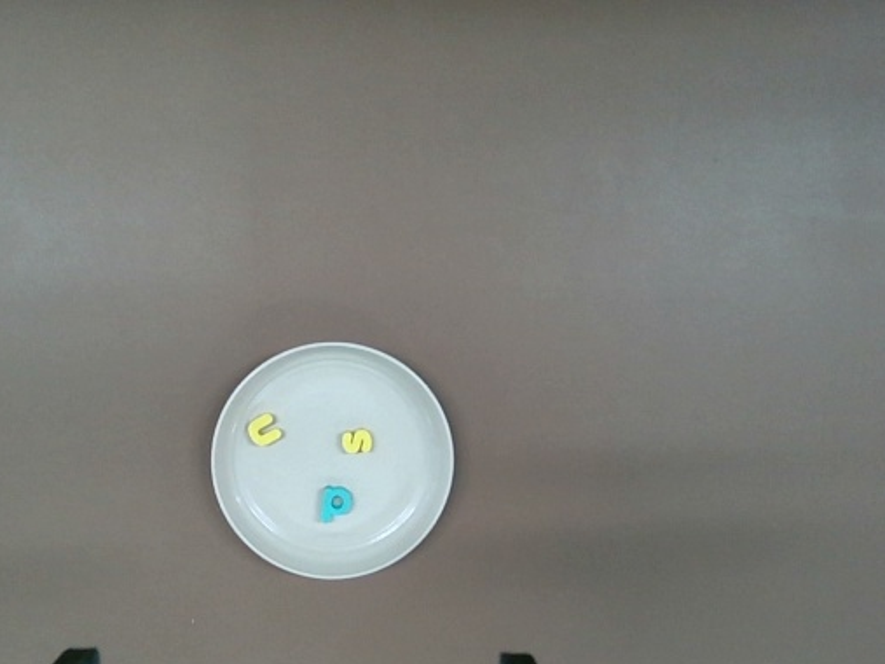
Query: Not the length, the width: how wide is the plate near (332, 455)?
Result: 0.198 meters
